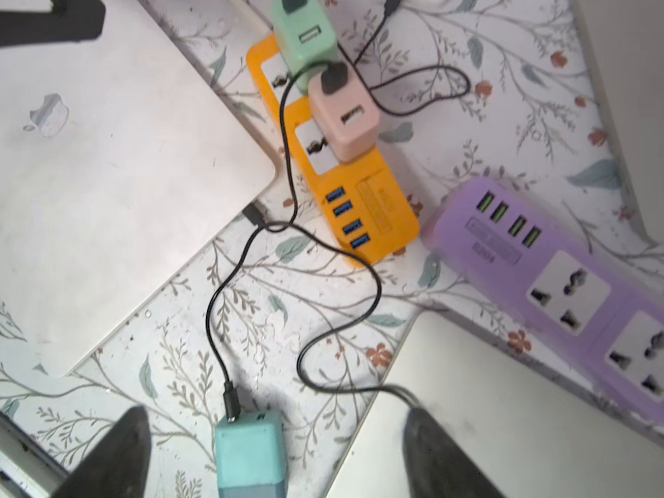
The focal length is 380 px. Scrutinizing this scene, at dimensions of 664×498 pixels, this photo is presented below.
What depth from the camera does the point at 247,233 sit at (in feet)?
0.883

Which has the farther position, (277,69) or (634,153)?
(634,153)

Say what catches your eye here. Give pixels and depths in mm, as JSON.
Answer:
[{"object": "purple power strip", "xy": [570, 285], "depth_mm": 242}, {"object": "teal laptop charger", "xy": [250, 462], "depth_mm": 237}]

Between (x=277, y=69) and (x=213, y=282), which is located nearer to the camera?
(x=277, y=69)

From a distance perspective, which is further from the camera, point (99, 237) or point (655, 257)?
point (655, 257)

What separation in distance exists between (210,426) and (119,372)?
0.076 metres

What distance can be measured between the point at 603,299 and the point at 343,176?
16.2cm

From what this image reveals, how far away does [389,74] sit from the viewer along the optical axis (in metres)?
0.277

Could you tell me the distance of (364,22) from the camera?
27.9cm

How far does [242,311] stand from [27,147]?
8.08 inches

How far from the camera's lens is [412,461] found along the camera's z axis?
0.099 metres

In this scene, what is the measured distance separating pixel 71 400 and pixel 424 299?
26.3cm

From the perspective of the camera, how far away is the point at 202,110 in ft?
0.847

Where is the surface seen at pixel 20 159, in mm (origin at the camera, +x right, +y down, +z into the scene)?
(-241, -64, 254)

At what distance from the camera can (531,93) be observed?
0.278 metres

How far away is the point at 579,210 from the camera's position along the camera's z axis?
0.275m

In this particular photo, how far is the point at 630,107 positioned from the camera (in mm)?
265

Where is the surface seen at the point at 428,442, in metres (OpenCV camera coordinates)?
(0.020, 0.039, 0.090)
